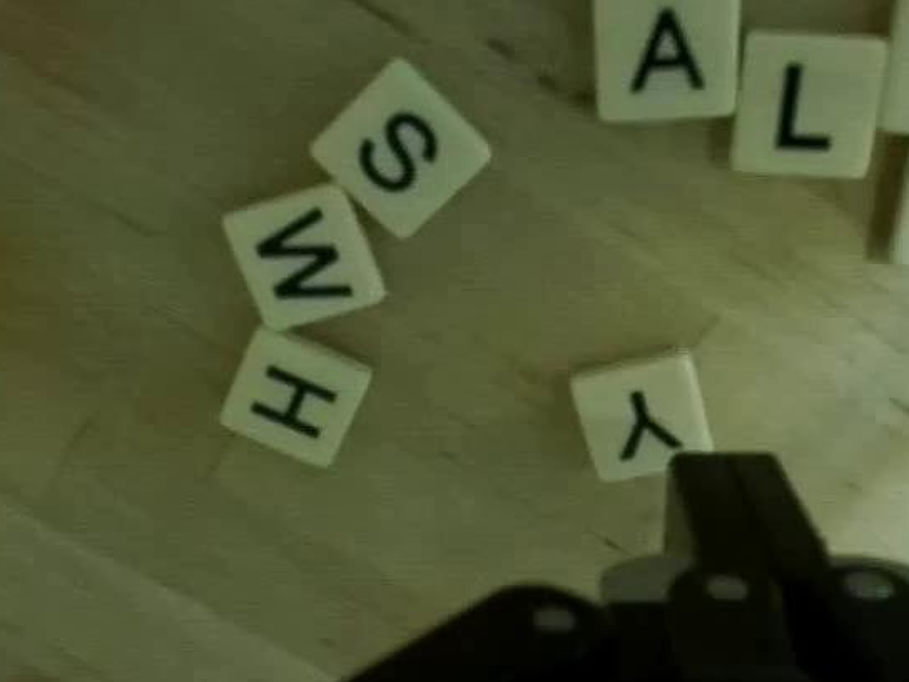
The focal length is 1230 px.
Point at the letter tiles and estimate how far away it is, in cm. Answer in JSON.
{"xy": [811, 106], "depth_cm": 16.4}
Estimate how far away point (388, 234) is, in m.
0.180
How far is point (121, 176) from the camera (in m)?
0.178
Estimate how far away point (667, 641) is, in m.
0.120
